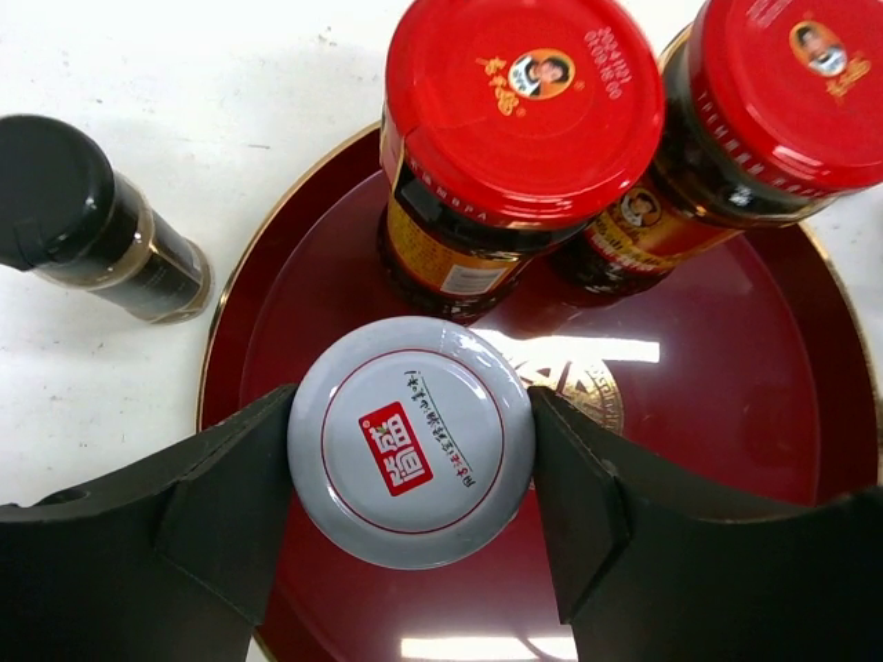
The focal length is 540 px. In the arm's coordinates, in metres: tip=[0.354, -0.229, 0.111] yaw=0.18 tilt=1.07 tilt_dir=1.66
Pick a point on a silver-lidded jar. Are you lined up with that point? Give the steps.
Silver-lidded jar: at (410, 442)
Spot straight below the gripper: (414, 398)
Error right in the picture ≈ -0.004 m
Error up in the picture ≈ -0.011 m
Picture right, in the arm's axes = (cos(yaw), sin(yaw)) = (cos(0.18), sin(0.18)) = (0.984, 0.179)
Picture up, in the arm's axes = (-sin(yaw), cos(yaw)) = (-0.179, 0.984)
Move = error right × picture right + error up × picture up = -0.004 × (0.984, 0.179) + (-0.011) × (-0.179, 0.984) = (-0.002, -0.012) m
Goal = tip + move = (0.354, -0.229) + (-0.002, -0.012) = (0.352, -0.241) m
Distance to move = √((-0.002)² + (-0.012)²) = 0.012 m
Lined up (within 0.02 m)? 0.012 < 0.02, so yes
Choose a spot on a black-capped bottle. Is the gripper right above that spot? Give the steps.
Black-capped bottle: at (97, 221)
Spot straight below the gripper: (414, 398)
Error right in the picture ≈ -0.086 m
Error up in the picture ≈ 0.046 m
Picture right, in the arm's axes = (cos(yaw), sin(yaw)) = (cos(0.18), sin(0.18)) = (0.984, 0.179)
Picture up, in the arm's axes = (-sin(yaw), cos(yaw)) = (-0.179, 0.984)
Move = error right × picture right + error up × picture up = -0.086 × (0.984, 0.179) + 0.046 × (-0.179, 0.984) = (-0.093, 0.030) m
Goal = tip + move = (0.354, -0.229) + (-0.093, 0.030) = (0.261, -0.199) m
Distance to move = √((-0.093)² + 0.030²) = 0.098 m
Lined up (within 0.02 m)? 0.098 ≥ 0.02, so no
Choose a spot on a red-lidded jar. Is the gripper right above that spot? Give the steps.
Red-lidded jar: at (522, 104)
Spot straight below the gripper: (414, 398)
Error right in the picture ≈ 0.019 m
Error up in the picture ≈ 0.063 m
Picture right, in the arm's axes = (cos(yaw), sin(yaw)) = (cos(0.18), sin(0.18)) = (0.984, 0.179)
Picture up, in the arm's axes = (-sin(yaw), cos(yaw)) = (-0.179, 0.984)
Move = error right × picture right + error up × picture up = 0.019 × (0.984, 0.179) + 0.063 × (-0.179, 0.984) = (0.007, 0.065) m
Goal = tip + move = (0.354, -0.229) + (0.007, 0.065) = (0.361, -0.164) m
Distance to move = √(0.007² + 0.065²) = 0.065 m
Lined up (within 0.02 m)? 0.065 ≥ 0.02, so no
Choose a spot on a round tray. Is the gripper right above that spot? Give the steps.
Round tray: at (718, 400)
Spot straight below the gripper: (414, 398)
Error right in the picture ≈ 0.161 m
Error up in the picture ≈ 0.007 m
Picture right, in the arm's axes = (cos(yaw), sin(yaw)) = (cos(0.18), sin(0.18)) = (0.984, 0.179)
Picture up, in the arm's axes = (-sin(yaw), cos(yaw)) = (-0.179, 0.984)
Move = error right × picture right + error up × picture up = 0.161 × (0.984, 0.179) + 0.007 × (-0.179, 0.984) = (0.157, 0.036) m
Goal = tip + move = (0.354, -0.229) + (0.157, 0.036) = (0.511, -0.193) m
Distance to move = √(0.157² + 0.036²) = 0.161 m
Lined up (within 0.02 m)? 0.161 ≥ 0.02, so no
